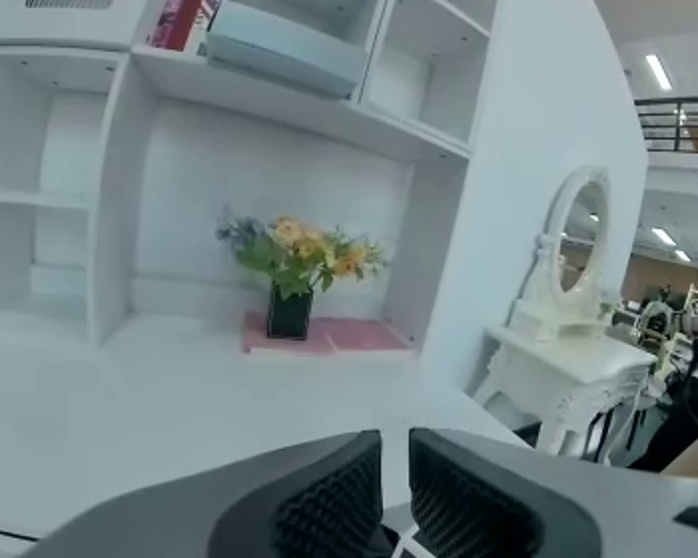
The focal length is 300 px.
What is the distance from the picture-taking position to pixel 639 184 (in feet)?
4.811

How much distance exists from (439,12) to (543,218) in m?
0.933

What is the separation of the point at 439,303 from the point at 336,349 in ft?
0.898

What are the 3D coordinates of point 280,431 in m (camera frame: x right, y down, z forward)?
(-0.099, 0.211, 0.391)

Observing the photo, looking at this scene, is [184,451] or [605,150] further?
[605,150]

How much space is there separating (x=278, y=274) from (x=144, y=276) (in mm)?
361

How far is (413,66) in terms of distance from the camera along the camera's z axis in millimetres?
762

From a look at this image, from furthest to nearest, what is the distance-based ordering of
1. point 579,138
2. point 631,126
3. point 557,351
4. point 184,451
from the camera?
point 631,126, point 579,138, point 557,351, point 184,451

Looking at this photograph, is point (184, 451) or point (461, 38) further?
point (461, 38)

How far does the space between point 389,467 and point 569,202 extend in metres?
1.322

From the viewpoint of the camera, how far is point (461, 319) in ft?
3.556

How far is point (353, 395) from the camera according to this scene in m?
0.516

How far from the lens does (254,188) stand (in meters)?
0.709

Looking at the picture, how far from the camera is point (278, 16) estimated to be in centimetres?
37.2

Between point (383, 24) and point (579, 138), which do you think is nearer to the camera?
point (383, 24)

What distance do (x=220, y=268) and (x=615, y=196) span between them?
201.8 cm

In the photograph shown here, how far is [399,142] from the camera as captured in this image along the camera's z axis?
2.177 feet

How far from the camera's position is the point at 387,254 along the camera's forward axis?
2.898 feet

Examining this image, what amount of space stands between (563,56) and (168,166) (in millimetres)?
1544

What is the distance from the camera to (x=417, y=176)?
0.821 m

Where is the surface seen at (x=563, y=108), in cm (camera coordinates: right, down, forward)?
(90.8, -76.2, 101.7)

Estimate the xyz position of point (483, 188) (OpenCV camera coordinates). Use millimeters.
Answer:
(461, -321, 959)

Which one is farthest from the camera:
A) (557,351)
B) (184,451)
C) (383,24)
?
(557,351)
